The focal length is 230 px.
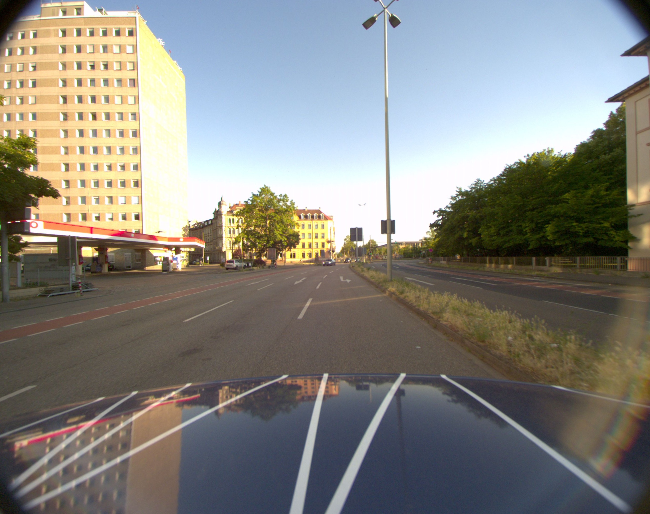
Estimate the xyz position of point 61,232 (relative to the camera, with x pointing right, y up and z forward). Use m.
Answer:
(-19.80, 2.01, 17.04)

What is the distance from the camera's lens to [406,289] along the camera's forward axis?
366 inches

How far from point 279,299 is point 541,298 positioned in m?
10.0

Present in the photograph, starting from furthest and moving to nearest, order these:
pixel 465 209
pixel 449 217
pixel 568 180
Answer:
pixel 449 217 > pixel 465 209 > pixel 568 180

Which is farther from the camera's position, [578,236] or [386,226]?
[578,236]

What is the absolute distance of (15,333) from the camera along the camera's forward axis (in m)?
6.11

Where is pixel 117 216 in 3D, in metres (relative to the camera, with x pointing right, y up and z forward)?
(-34.63, 7.10, 37.95)

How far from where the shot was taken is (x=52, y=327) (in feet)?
21.3

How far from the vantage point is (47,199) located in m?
10.2

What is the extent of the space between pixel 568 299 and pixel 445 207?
29.6m

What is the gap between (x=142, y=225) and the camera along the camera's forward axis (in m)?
38.1

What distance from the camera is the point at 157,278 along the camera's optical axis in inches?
867

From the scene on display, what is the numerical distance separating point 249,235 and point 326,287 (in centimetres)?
4314

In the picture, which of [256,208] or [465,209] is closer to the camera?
[465,209]

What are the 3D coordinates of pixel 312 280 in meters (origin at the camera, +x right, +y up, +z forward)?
(-1.04, -1.57, 17.14)

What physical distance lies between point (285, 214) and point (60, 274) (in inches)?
1507

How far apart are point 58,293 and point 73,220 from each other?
39.2m

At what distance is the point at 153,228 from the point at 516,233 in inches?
2021

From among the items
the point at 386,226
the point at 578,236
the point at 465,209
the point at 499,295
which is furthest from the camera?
the point at 465,209

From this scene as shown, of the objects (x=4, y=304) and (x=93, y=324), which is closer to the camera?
(x=93, y=324)

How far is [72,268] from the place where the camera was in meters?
13.0

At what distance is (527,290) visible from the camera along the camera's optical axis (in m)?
10.5

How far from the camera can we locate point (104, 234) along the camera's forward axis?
2044 centimetres
